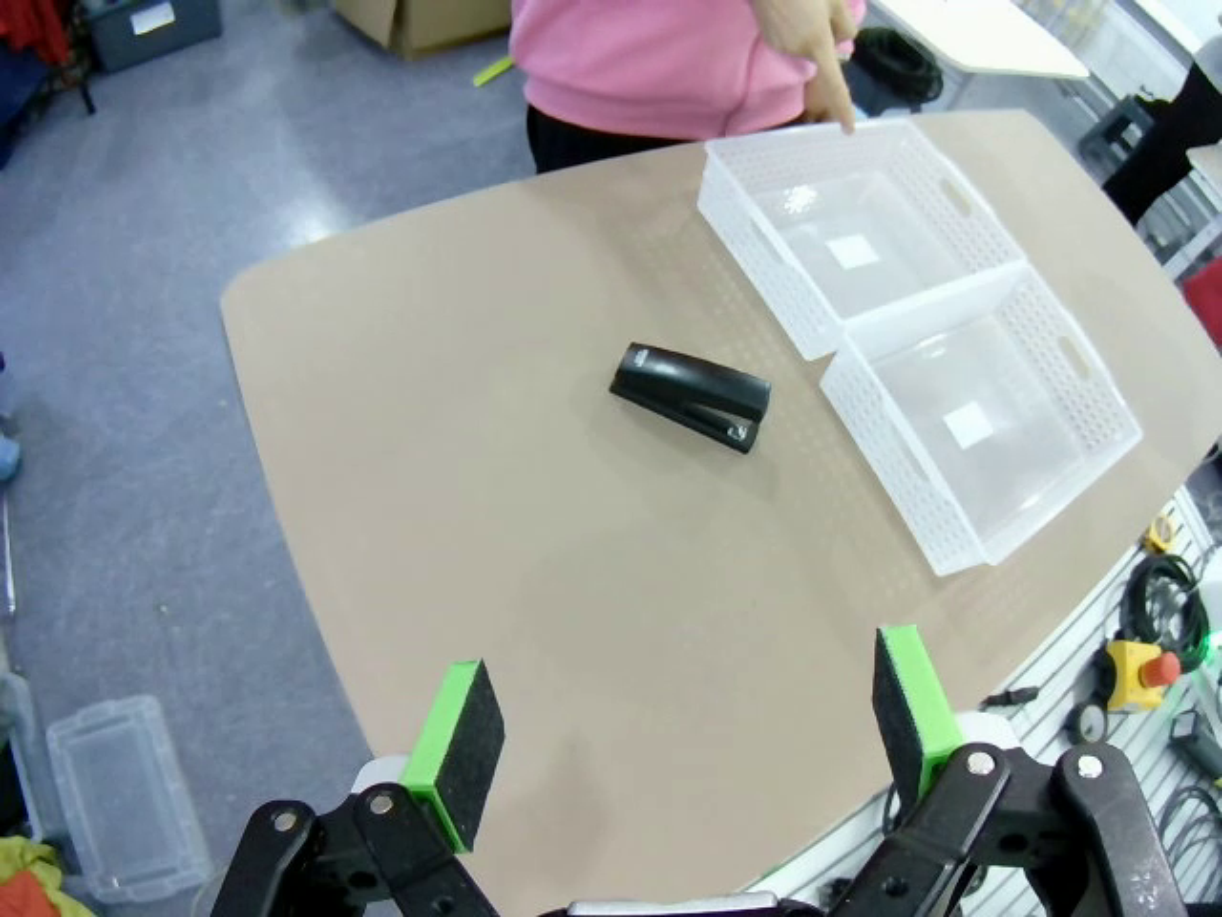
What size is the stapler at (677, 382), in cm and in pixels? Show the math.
Actual size ≈ 11.0 cm
Endpoints: (623, 358), (761, 420)
Apparent size = √((761 − 623)² + (420 − 358)²) = 151 px
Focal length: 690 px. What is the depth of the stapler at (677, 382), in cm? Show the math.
Depth = focal length × actual size / apparent size = 690 × 11.0 / 151 = 50.3 cm
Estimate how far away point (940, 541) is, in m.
0.497
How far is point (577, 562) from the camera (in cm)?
47.7
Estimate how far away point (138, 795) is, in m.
1.050
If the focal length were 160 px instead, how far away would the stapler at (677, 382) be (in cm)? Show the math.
Depth = focal length × actual size / apparent size = 160 × 11.0 / 151 = 11.7 cm
